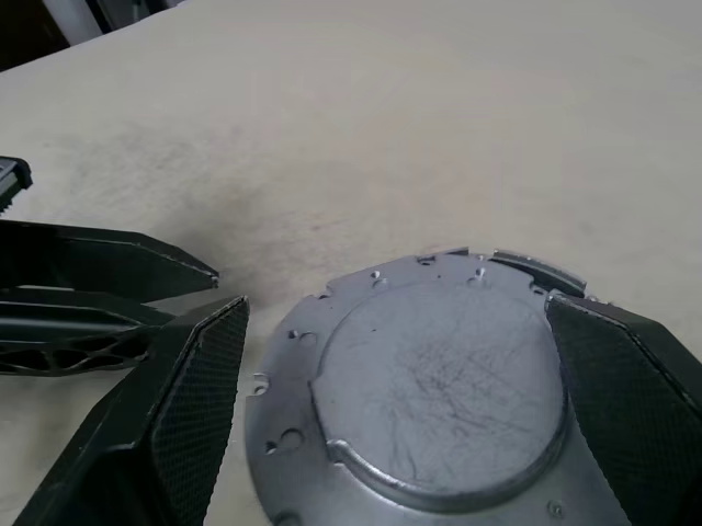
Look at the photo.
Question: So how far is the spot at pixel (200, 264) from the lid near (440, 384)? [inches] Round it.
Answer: 4 inches

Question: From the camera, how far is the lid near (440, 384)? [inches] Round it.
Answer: 4 inches, roughly.

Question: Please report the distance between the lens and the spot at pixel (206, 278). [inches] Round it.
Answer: About 6 inches from the camera.

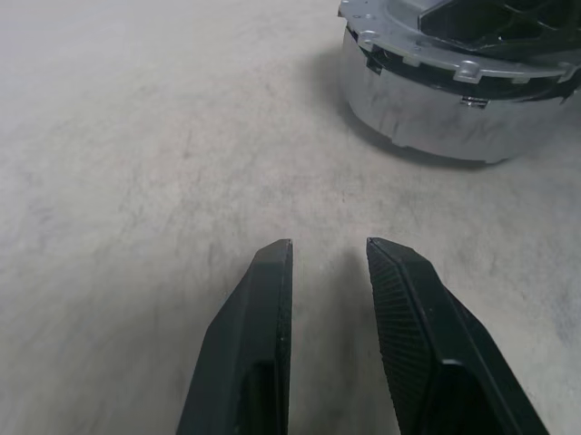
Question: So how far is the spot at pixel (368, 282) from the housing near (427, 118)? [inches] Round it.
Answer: 2 inches

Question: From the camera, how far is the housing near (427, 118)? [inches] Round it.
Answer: 4 inches, roughly.

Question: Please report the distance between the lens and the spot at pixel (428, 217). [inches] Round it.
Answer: About 5 inches from the camera.

